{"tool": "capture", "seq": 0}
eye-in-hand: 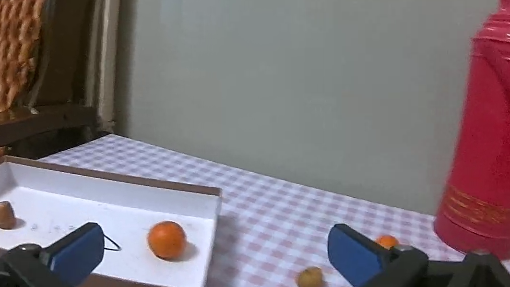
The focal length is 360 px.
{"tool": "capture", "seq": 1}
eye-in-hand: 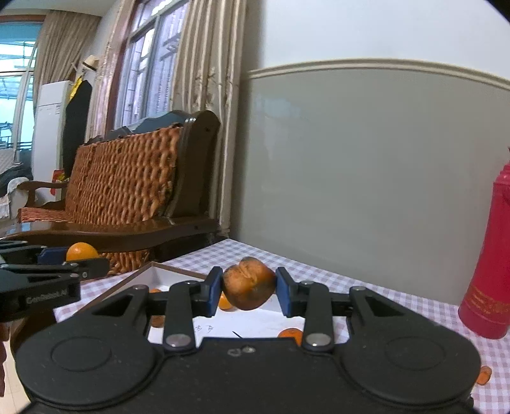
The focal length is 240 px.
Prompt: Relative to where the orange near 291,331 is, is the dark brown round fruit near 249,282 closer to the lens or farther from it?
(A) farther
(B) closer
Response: B

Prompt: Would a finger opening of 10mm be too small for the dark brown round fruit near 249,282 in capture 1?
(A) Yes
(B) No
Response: A

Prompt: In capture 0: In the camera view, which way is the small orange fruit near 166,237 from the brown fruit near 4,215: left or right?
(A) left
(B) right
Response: B

